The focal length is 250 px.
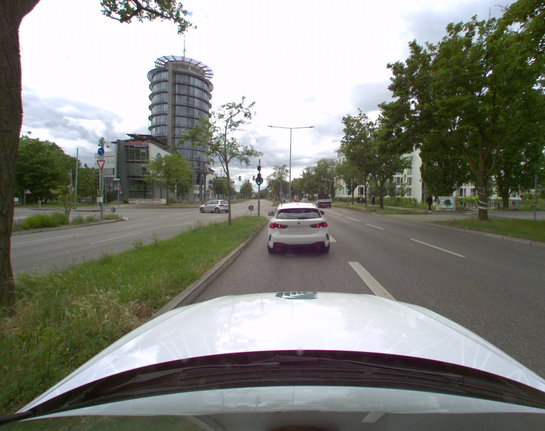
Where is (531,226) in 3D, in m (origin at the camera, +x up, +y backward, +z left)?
(-0.48, -9.92, -10.98)

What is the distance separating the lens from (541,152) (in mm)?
22766

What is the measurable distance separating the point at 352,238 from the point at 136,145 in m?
65.6

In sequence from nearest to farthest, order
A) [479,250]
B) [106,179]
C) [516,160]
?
1. [479,250]
2. [106,179]
3. [516,160]

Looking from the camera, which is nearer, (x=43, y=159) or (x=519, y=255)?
(x=519, y=255)

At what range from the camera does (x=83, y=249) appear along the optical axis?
8.94 meters

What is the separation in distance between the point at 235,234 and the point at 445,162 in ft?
84.1

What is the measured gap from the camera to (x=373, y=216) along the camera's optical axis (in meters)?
20.9

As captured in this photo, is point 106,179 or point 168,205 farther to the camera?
point 168,205

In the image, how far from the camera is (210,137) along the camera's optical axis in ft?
36.3

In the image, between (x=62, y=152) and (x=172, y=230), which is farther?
(x=62, y=152)

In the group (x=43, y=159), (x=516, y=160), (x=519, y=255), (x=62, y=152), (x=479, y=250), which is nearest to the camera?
(x=519, y=255)

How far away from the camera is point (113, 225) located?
17.7 m

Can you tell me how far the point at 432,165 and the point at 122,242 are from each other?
96.5ft

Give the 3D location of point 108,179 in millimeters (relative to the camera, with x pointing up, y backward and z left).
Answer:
(2770, -20468, 12437)

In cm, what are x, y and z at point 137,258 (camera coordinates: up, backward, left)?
(-93, -604, 299)

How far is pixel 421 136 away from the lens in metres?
13.3

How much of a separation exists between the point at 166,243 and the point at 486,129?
17.9 m

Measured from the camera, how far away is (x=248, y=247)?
8431 millimetres

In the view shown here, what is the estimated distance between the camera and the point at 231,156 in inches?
503

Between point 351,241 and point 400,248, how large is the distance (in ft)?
5.88

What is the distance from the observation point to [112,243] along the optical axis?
32.4 ft

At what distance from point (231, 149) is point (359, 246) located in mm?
6517
